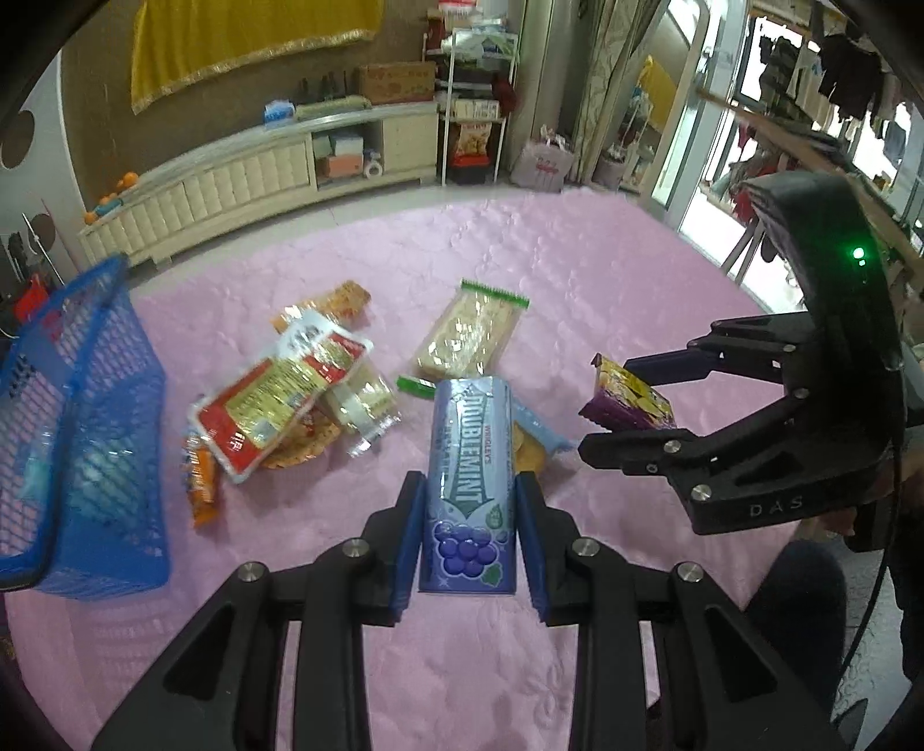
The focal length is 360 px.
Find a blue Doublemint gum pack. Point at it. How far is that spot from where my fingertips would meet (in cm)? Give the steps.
Where the fingertips would meet: pixel (465, 480), depth ≈ 13.1 cm
Blue Doublemint gum pack: pixel (471, 480), depth ≈ 11.1 cm
Ahead = object depth - fingertip depth = 11.1 - 13.1 = -2.0 cm
Right of the fingertips ≈ 0.2 cm
Down from the fingertips ≈ -0.5 cm
Distance = √(ahead² + right² + down²) = √((-2.0)² + 0.2² + (-0.5)²) = 2.1 cm
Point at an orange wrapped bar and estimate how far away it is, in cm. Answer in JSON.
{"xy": [202, 480], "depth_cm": 17.8}
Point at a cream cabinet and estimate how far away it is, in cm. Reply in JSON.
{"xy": [243, 179], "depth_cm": 99.9}
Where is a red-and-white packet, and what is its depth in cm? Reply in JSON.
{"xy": [278, 399], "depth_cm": 21.9}
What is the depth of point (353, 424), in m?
0.228
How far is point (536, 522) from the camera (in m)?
0.089
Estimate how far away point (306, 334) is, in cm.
25.4
